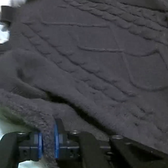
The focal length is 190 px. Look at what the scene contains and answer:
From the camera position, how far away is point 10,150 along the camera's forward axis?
7.5 centimetres

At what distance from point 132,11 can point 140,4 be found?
3.3cm

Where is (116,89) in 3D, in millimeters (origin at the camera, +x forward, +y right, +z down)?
(281, 47, 8)

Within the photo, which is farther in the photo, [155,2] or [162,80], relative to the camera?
[155,2]

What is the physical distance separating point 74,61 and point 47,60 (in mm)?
43

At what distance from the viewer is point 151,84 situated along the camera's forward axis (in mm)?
289

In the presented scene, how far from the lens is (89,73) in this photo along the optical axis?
294 mm

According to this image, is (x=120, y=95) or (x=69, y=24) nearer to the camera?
(x=120, y=95)

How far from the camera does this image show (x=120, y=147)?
8.6 centimetres

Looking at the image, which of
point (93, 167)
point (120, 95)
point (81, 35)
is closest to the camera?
point (93, 167)

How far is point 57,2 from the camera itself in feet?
1.389

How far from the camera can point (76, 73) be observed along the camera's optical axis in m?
0.292

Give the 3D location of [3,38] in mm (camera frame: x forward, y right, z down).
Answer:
(385, -171, -99)

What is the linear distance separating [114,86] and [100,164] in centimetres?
22.1

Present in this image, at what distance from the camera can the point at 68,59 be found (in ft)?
1.025

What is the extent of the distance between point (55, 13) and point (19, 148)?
359 millimetres

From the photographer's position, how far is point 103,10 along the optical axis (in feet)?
1.312

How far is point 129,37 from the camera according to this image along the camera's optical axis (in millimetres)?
350

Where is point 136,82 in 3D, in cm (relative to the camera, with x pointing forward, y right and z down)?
(29.1, 8.0, -0.3)

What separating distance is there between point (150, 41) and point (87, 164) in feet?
1.023

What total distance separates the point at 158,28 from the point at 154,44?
0.046m

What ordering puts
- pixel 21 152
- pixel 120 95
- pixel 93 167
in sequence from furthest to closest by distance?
pixel 120 95 → pixel 21 152 → pixel 93 167

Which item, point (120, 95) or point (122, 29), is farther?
point (122, 29)
